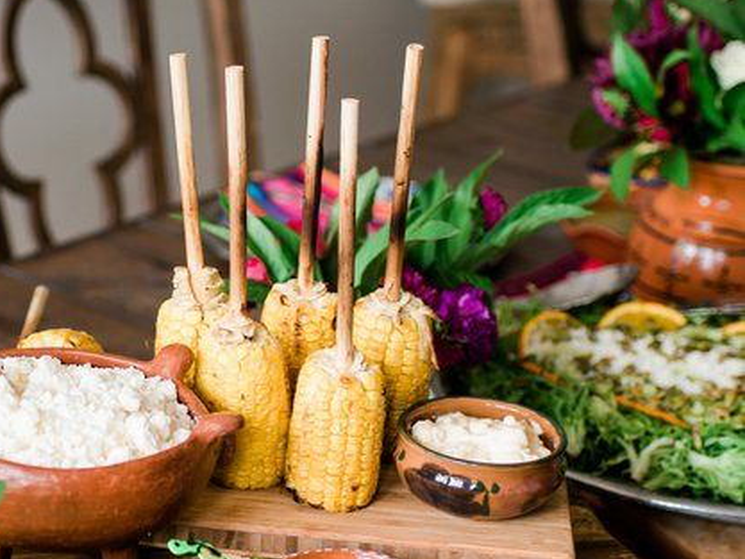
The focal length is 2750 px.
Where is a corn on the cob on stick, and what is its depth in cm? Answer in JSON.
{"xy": [243, 340], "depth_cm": 167.8}
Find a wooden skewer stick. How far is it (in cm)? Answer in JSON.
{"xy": [345, 231], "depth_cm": 164.2}
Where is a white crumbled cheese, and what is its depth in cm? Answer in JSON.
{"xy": [54, 413], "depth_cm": 160.0}
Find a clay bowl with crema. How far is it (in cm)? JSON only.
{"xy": [70, 492], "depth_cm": 155.0}
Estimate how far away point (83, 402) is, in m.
1.614
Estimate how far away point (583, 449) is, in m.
1.823
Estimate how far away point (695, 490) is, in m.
1.776
